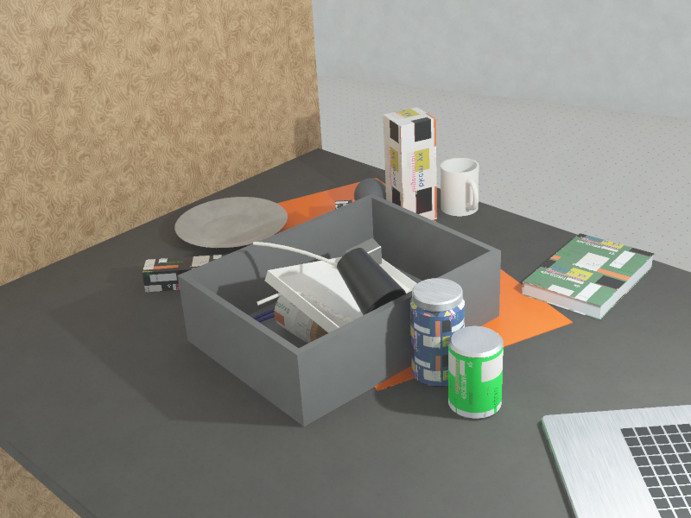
object length the jar @ (434,328) = 0.5 feet
true width of the jar @ (434,328) = 0.2 feet
depth of the plate = 6.2 feet
distance between the jar @ (434,328) and the cup @ (367,281) = 0.4 feet
